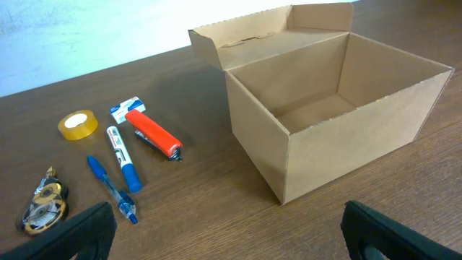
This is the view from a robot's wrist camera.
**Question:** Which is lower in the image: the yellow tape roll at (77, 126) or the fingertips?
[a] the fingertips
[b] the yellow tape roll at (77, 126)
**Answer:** [a] the fingertips

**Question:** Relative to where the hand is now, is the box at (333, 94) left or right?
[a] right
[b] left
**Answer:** [a] right

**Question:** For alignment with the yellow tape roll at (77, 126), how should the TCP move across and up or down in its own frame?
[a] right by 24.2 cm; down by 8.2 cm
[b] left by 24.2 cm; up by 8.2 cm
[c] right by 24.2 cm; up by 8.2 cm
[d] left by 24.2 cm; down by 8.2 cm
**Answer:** [d] left by 24.2 cm; down by 8.2 cm

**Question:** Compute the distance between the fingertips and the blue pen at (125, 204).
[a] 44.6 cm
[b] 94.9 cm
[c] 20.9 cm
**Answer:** [c] 20.9 cm

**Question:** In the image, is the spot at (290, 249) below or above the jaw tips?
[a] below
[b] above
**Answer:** [a] below

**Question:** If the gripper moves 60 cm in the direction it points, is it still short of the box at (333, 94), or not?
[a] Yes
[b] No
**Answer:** [b] No

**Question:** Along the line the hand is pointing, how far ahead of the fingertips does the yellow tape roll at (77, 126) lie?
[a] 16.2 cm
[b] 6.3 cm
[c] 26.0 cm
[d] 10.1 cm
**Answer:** [c] 26.0 cm

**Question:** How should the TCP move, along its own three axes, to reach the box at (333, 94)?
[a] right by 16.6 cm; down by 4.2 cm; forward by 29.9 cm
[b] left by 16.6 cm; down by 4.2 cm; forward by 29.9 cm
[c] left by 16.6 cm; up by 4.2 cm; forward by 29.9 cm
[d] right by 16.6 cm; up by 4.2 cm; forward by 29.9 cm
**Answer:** [a] right by 16.6 cm; down by 4.2 cm; forward by 29.9 cm

